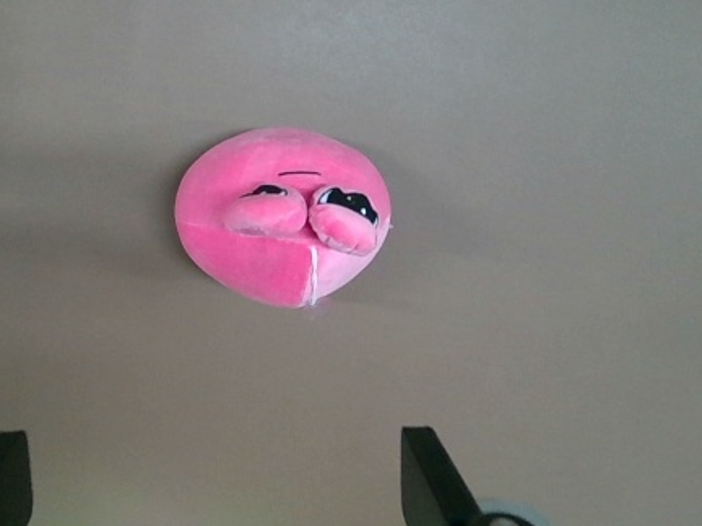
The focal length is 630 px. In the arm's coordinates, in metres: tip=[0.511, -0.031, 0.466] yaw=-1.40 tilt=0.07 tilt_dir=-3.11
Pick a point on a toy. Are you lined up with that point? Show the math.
Toy: at (283, 234)
Spot straight below the gripper: (242, 219)
Error right in the picture ≈ 0.029 m
Error up in the picture ≈ -0.011 m
Picture right, in the arm's axes = (cos(yaw), sin(yaw)) = (cos(-1.40), sin(-1.40)) = (0.170, -0.985)
Picture up, in the arm's axes = (-sin(yaw), cos(yaw)) = (0.985, 0.170)
Move = error right × picture right + error up × picture up = 0.029 × (0.170, -0.985) + (-0.011) × (0.985, 0.170) = (-0.006, -0.030) m
Target = tip + move = (0.511, -0.031) + (-0.006, -0.030) = (0.505, -0.061) m
Length of the move = √((-0.006)² + (-0.030)²) = 0.031 m
Lined up (within 0.02 m)? 0.031 ≥ 0.02, so no
